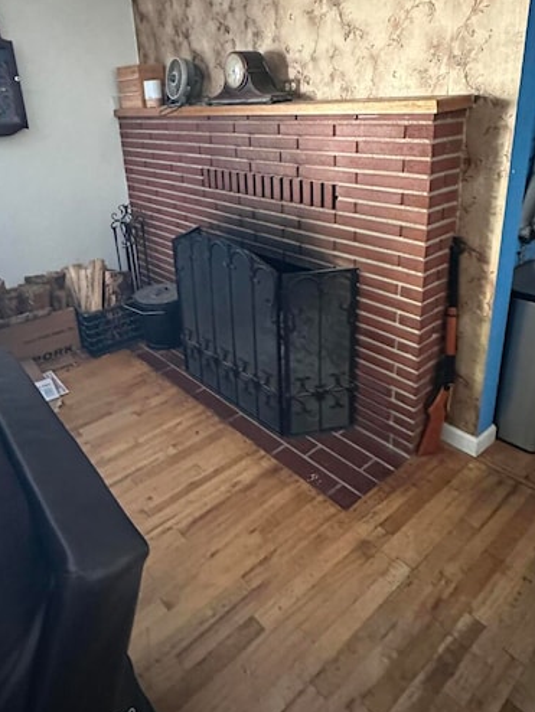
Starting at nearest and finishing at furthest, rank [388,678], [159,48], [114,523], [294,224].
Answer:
[114,523] < [388,678] < [294,224] < [159,48]

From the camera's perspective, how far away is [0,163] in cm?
270

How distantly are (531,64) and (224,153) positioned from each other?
1.40m

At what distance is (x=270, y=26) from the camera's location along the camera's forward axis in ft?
6.85

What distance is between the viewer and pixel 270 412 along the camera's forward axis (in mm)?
2296

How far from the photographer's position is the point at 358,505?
194 centimetres

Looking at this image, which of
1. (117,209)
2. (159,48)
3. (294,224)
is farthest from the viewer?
(117,209)

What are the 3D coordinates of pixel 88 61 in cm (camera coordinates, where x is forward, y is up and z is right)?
(279, 188, -114)

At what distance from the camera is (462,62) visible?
5.14ft

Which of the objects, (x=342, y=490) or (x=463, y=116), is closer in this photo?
(x=463, y=116)

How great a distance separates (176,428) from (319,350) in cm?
78

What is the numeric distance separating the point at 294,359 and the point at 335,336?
0.65 ft

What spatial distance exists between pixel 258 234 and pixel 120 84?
1578mm

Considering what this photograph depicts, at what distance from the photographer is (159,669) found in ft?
4.88

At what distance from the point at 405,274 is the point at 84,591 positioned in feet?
5.02

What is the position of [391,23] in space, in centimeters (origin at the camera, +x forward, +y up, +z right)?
(168, 126, 47)

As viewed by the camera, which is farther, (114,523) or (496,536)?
(496,536)

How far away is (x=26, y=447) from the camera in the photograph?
79 centimetres

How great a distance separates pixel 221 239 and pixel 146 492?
3.69 feet

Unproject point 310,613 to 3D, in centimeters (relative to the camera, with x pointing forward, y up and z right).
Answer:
(160, -73, 12)

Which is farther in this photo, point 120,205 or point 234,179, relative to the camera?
point 120,205

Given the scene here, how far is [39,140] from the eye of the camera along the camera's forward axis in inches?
110

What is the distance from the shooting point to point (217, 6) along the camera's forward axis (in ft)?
7.50
